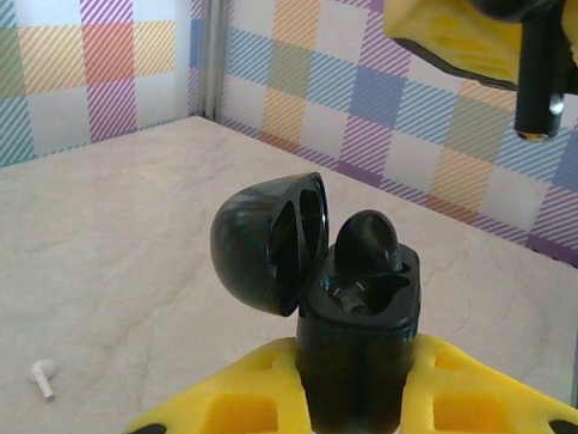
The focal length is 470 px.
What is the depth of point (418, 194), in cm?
81.6
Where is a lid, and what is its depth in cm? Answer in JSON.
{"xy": [269, 246], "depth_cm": 7.3}
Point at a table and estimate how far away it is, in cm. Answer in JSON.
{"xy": [120, 264], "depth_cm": 47.8}
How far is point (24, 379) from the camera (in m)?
0.346
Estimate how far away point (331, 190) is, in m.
0.717
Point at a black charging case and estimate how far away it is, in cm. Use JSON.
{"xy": [356, 324], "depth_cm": 7.1}
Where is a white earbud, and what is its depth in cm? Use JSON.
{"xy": [42, 381], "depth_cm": 33.7}
